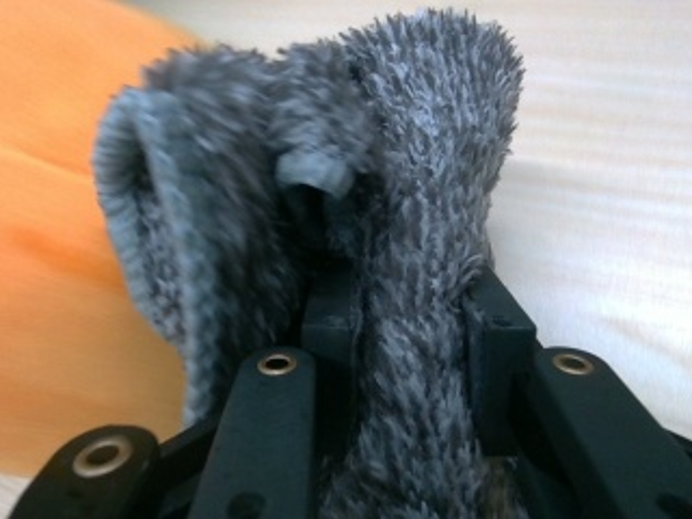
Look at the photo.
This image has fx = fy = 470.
How big is the depth gap between pixel (682, 347) and pixel (355, 476), in centimetres? Number only.
5.3
Could you work out the distance between pixel (221, 169) and pixel (215, 215), in centimetres? Number only.
0.8
So how far away from us is pixel (221, 169) in this picture, in centimetres? Number only.
8.6
the camera and pixel (215, 215) more than 5 cm apart?
yes
I want to know how far pixel (321, 200) is from the camera. Measure in centimetres. Number only.
9.4
